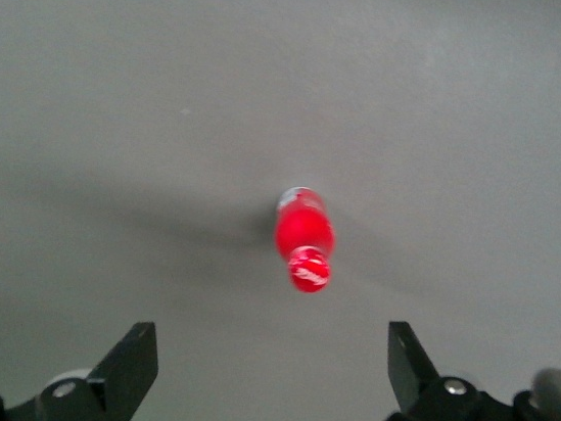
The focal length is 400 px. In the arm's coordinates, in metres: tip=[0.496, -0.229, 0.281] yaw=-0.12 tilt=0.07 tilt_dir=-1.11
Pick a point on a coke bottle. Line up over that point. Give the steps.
Coke bottle: at (304, 239)
Spot straight below the gripper: (274, 192)
Gap right in the image ≈ 0.023 m
Gap up in the image ≈ -0.008 m
Image right, in the arm's axes = (cos(yaw), sin(yaw)) = (cos(-0.12), sin(-0.12)) = (0.993, -0.120)
Image up, in the arm's axes = (-sin(yaw), cos(yaw)) = (0.120, 0.993)
Move = gap right × image right + gap up × image up = 0.023 × (0.993, -0.120) + (-0.008) × (0.120, 0.993) = (0.022, -0.011) m
New position = tip + move = (0.496, -0.229) + (0.022, -0.011) = (0.518, -0.240) m
Length of the move = √(0.022² + (-0.011)²) = 0.025 m
Lined up to begin with (within 0.02 m)? 0.025 ≥ 0.02, so no
